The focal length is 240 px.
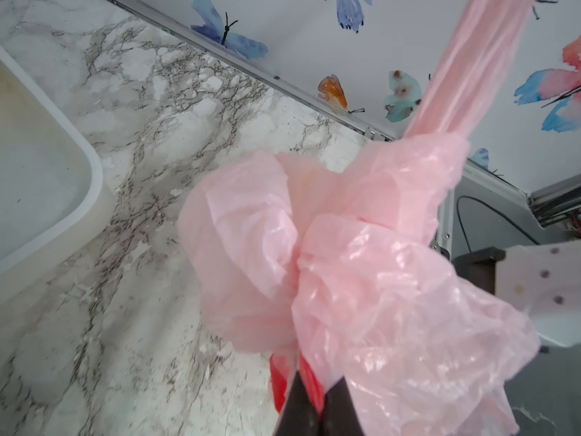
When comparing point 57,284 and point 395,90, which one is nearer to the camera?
point 57,284

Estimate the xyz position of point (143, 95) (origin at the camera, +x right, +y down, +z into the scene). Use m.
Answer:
(-0.187, -0.148, 0.338)

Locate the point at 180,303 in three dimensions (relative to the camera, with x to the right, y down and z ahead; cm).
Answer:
(-11.5, 8.6, 27.1)

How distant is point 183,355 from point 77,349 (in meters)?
0.089

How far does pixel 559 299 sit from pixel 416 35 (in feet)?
1.155

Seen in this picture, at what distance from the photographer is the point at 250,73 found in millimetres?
408

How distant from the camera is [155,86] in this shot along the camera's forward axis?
1.138 ft

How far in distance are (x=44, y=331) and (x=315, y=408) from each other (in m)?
0.291

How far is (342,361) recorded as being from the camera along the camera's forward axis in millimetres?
76

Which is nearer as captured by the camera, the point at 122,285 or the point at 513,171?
the point at 122,285

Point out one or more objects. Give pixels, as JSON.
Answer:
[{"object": "crinkly translucent pink plastic bag", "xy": [396, 302]}]

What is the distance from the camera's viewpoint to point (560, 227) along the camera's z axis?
0.466m

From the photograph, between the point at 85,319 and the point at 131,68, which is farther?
the point at 131,68

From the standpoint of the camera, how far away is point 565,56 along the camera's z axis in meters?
0.288

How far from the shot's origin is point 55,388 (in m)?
0.229

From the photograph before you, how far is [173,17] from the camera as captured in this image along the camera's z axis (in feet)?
1.450

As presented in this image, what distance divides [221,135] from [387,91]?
29.4cm

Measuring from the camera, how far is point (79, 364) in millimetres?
238
